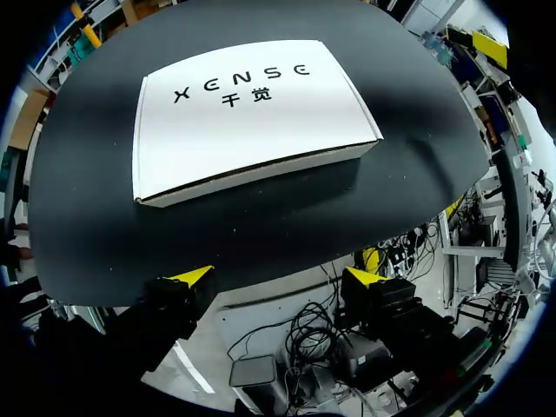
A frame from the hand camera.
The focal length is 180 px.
**Is the box at pixel (248, 117) less than 0.071 meters away from where the picture was taken? Return a boolean.**
False

**Is point (306, 319) less than 0.32 meters away from where the picture was taken? Return a boolean.**
False

**Which is closer to the camera if you compare point (281, 142) and point (377, 223)?**
Between point (281, 142) and point (377, 223), the lens is nearest to point (281, 142).

**What is the depth value of point (134, 172), in m?**
Point (134, 172) is at a depth of 0.106 meters.

**What distance separates point (171, 190) from the camera, in m?**
Point (171, 190) appears at a camera distance of 0.113 meters.

